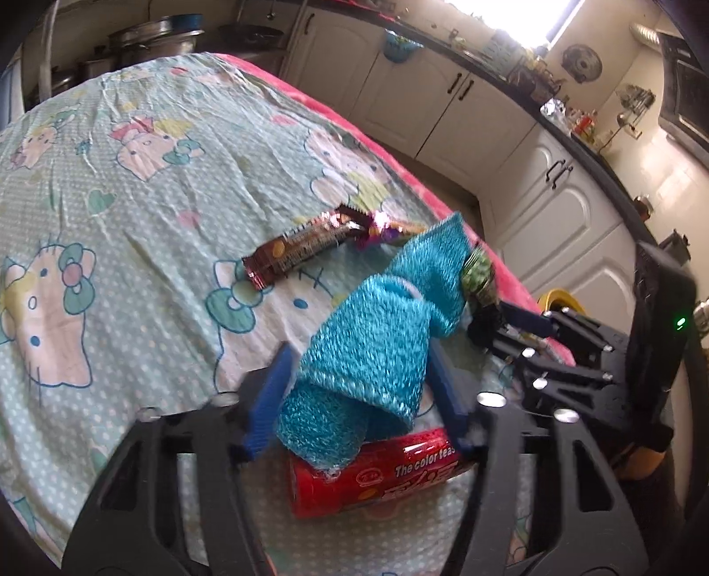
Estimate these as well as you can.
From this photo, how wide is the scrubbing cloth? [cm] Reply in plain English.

Somewhere near 4.2 centimeters.

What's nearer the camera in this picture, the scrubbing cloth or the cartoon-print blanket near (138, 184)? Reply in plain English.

The scrubbing cloth, it seems.

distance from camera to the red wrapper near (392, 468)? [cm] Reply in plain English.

Somewhere near 8.9 centimeters.

